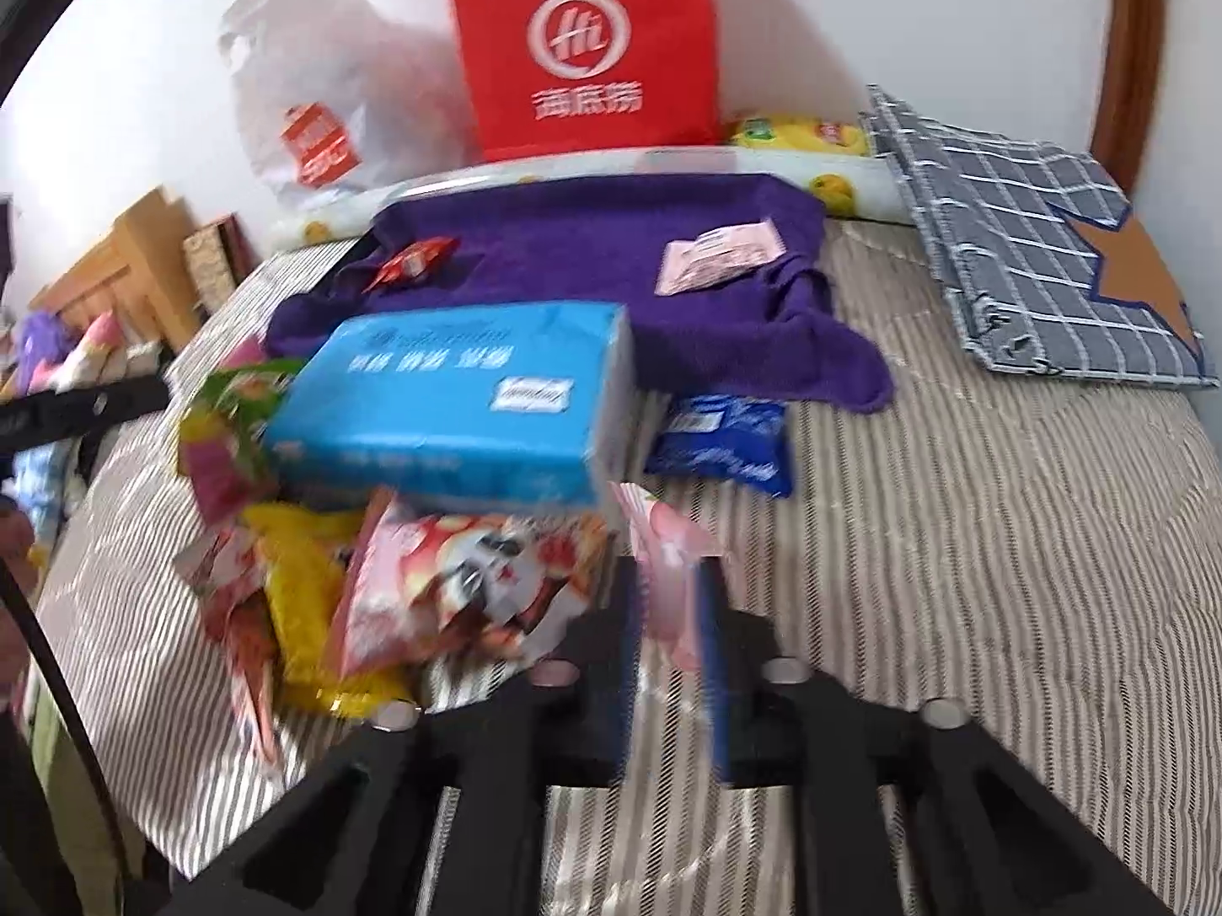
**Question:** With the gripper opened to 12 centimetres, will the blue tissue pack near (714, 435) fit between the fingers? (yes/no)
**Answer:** Yes

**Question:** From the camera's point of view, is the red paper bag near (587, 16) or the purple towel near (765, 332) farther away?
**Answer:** The red paper bag, by depth.

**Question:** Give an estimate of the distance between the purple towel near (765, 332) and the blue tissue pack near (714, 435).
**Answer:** About 5.4 centimetres.

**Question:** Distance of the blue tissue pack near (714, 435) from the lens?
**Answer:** About 21.7 centimetres from the camera.

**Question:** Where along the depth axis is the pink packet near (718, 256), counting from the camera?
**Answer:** Looks like 29.9 centimetres.

